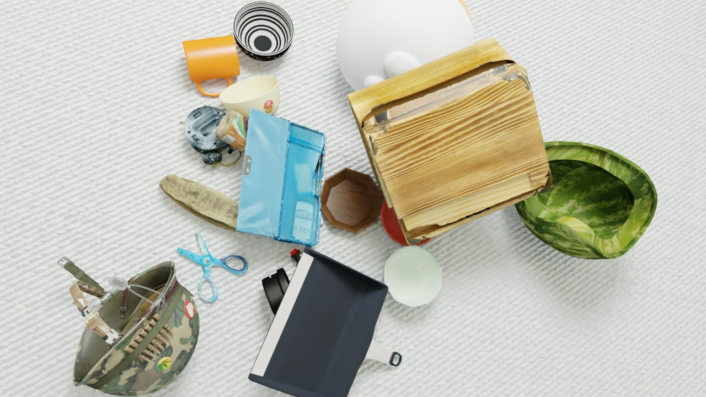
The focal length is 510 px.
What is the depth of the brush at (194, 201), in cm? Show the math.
Edges: (160, 180), (237, 219)
True size across the line of sight ≈ 16.1 cm
Size in pixels = sqrt((237 - 160)^2 + (219 - 180)^2) = 86 px
Depth = focal length * true size / size in pixels = 510 * 16.1 / 86 = 95.5 cm
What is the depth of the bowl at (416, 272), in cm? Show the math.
Edges: (412, 245), (412, 307)
True size across the line of sight ≈ 12.0 cm
Size in pixels = 307 - 245 = 62 px
Depth = focal length * true size / size in pixels = 510 * 12.0 / 62 = 98.7 cm
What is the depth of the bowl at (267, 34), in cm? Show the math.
Edges: (233, 31), (293, 31)
True size across the line of sight ≈ 12.4 cm
Size in pixels = 293 - 233 = 60 px
Depth = focal length * true size / size in pixels = 510 * 12.4 / 60 = 105.4 cm
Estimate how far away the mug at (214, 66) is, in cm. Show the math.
Edges: (211, 37), (211, 97)
True size across the line of sight ≈ 11.8 cm
Size in pixels = 97 - 37 = 60 px
Depth = focal length * true size / size in pixels = 510 * 11.8 / 60 = 100.3 cm
